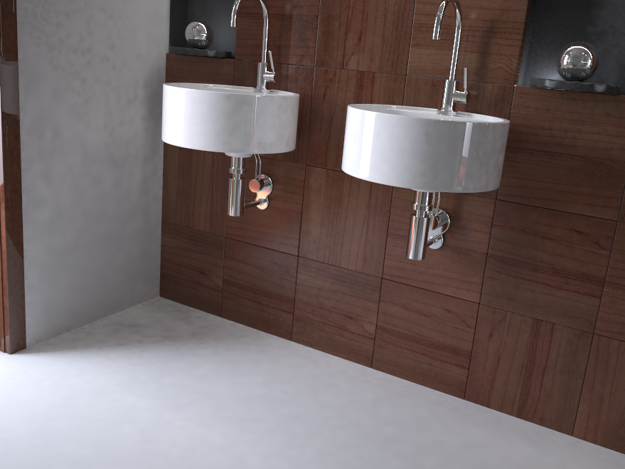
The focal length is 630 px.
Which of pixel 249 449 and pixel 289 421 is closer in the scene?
pixel 249 449

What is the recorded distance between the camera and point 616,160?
1.62m

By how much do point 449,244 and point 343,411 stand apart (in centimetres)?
58

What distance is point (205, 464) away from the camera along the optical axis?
5.09 feet

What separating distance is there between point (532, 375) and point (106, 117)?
1.58 meters

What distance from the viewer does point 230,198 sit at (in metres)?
2.04

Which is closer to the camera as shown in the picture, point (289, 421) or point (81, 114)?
point (289, 421)

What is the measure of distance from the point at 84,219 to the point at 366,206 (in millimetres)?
952

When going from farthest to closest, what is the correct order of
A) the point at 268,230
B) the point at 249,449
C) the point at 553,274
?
the point at 268,230, the point at 553,274, the point at 249,449

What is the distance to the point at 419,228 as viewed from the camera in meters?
1.73

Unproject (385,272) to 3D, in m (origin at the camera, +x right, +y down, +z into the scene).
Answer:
(0.23, 0.12, 2.01)

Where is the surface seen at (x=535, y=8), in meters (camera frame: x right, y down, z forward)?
(0.62, -0.63, 1.75)

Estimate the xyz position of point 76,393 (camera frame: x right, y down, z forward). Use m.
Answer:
(-0.67, 0.45, 1.80)

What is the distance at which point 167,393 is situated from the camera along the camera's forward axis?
6.07ft

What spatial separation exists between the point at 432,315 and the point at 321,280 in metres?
0.40

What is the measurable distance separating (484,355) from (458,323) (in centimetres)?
12

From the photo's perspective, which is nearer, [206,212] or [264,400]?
[264,400]

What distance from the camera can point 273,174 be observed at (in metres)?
2.15

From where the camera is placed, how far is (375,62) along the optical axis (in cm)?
189

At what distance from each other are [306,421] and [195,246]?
0.90m

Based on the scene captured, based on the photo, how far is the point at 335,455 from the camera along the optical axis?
1633 mm

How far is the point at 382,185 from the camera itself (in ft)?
6.43

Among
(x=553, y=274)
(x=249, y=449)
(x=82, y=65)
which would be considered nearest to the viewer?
(x=249, y=449)
